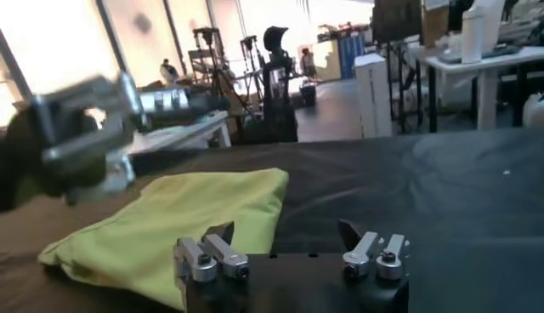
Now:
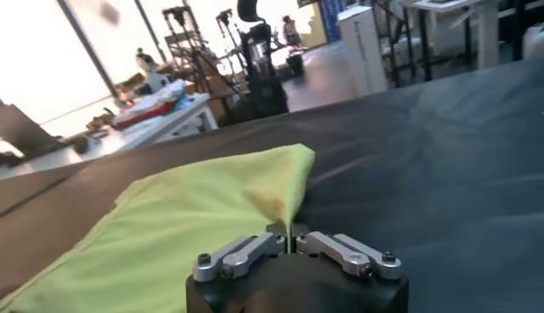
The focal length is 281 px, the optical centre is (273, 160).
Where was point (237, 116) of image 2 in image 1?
[248, 136]
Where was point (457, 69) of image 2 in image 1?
[460, 123]
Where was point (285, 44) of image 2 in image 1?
[300, 74]
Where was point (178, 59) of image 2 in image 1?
[199, 74]
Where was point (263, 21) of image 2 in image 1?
[285, 54]
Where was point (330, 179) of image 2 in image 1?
[333, 200]
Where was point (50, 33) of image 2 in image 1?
[85, 33]
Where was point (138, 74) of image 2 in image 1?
[158, 82]
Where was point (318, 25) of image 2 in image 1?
[334, 61]
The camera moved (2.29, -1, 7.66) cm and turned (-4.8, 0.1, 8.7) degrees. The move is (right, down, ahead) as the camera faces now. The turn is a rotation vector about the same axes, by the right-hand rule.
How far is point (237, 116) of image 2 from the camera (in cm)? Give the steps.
Match in image 1: (248, 136)
Lens distortion: small
Corrected for the turn = (248, 136) rotated by (4.8, -0.1, -8.7) degrees = (242, 116)
Parallax in x = 242 − 237 = 5 px, too small to triangulate
Depth ≈ 198.4 cm
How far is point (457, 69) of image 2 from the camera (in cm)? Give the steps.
Match in image 1: (460, 123)
Lens distortion: small
Corrected for the turn = (460, 123) rotated by (4.8, -0.1, -8.7) degrees = (453, 70)
Parallax in x = 453 − 457 = -4 px, too small to triangulate
Depth ≈ 257.4 cm
